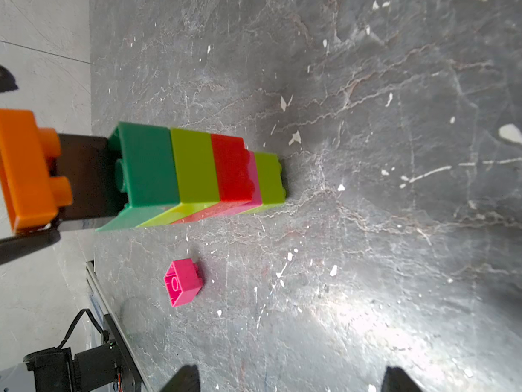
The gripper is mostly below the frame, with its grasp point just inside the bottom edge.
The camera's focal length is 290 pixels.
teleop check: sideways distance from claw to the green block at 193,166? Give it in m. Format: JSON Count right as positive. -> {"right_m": -0.048}
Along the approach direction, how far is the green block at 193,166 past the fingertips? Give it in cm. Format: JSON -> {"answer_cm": 6.4}
